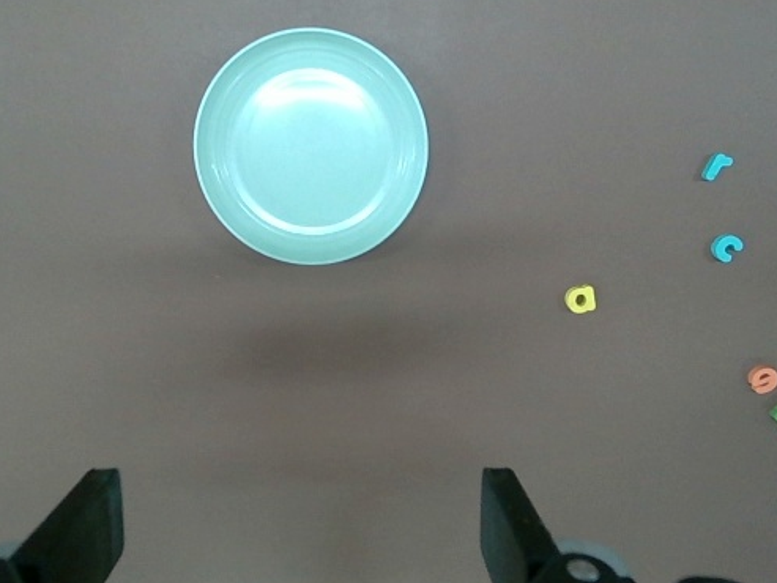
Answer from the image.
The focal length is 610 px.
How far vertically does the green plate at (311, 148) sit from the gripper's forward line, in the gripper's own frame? 118 mm up
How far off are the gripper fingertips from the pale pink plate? no pale pink plate visible
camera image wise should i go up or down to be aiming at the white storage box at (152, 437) white storage box not found
